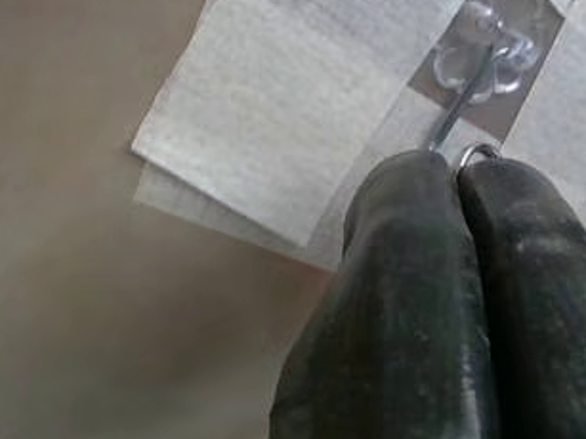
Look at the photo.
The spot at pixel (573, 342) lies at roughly 60 millimetres from the camera.
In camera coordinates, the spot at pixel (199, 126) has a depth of 110 millimetres.
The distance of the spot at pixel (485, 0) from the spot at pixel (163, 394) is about 82 millimetres.
